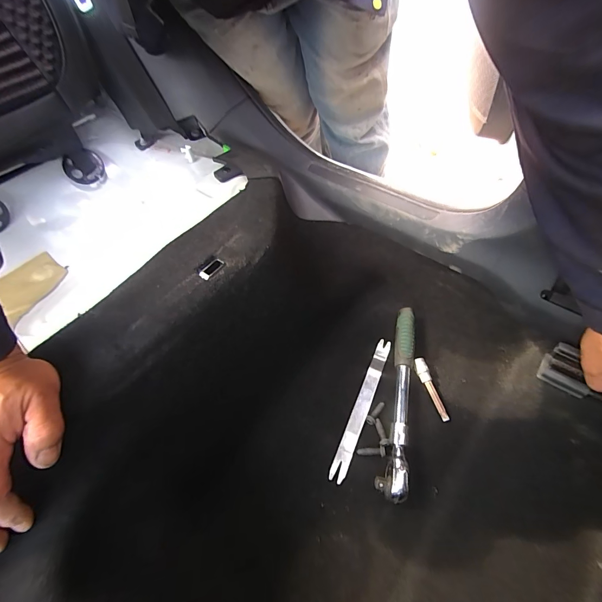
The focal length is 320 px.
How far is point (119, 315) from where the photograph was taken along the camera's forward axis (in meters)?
0.367

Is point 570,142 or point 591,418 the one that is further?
point 591,418

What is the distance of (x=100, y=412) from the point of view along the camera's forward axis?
319 millimetres

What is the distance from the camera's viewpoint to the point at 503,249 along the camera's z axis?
0.457 metres

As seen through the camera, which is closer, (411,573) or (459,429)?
(411,573)

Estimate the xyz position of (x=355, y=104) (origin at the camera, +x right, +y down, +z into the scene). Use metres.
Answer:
(0.109, -0.393, 0.642)

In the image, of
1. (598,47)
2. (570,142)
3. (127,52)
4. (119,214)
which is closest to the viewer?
(598,47)

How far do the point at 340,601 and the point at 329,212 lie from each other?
1.889ft

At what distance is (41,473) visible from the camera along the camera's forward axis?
291mm

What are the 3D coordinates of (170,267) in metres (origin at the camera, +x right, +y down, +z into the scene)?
(-0.164, -0.042, 0.402)

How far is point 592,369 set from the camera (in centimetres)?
39.6

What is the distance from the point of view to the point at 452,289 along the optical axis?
1.798 ft

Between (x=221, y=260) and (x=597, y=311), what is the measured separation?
440mm

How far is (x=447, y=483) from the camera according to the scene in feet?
1.447

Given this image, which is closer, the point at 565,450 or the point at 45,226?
the point at 565,450

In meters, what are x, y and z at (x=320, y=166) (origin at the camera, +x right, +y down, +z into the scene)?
(0.037, -0.261, 0.621)

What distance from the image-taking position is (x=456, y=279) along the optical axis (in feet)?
1.749

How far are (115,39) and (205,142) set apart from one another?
0.209m

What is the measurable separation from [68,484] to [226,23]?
68.0 centimetres

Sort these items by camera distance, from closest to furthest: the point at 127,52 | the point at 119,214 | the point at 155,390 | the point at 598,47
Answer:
1. the point at 598,47
2. the point at 155,390
3. the point at 127,52
4. the point at 119,214

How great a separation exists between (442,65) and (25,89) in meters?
1.311

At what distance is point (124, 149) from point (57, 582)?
27.23 inches

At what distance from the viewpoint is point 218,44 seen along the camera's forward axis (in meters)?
0.559
